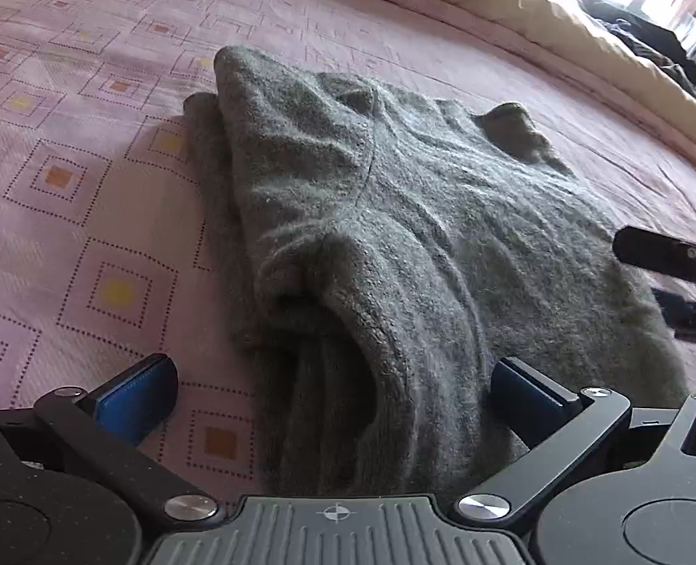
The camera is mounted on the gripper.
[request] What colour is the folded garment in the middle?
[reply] Grey
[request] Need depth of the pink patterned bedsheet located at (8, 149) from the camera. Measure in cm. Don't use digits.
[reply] sixteen centimetres
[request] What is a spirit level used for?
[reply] Checking that a surface is level
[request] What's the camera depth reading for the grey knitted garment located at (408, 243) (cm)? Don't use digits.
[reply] fifteen centimetres
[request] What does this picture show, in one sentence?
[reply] A folded piece of soft fabric lies on a patterned bedsheet, with a gripper's dark jaws and blue pads around its near end.
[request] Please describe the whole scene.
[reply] A folded garment rests on a pink sheet printed with small squares outlined by dotted lines. Dark gripper parts with blue pads fill the bottom of the view, and another dark piece reaches in from the right. Along the top right are a cream-coloured bulky fabric, some dark cloth and a bright area.
